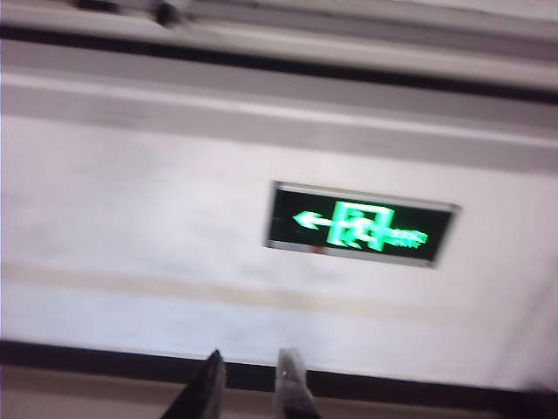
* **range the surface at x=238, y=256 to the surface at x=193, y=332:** 214 millimeters
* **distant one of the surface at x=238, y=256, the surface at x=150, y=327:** The surface at x=150, y=327
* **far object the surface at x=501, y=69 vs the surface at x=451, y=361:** The surface at x=451, y=361
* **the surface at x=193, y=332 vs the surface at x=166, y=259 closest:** The surface at x=166, y=259
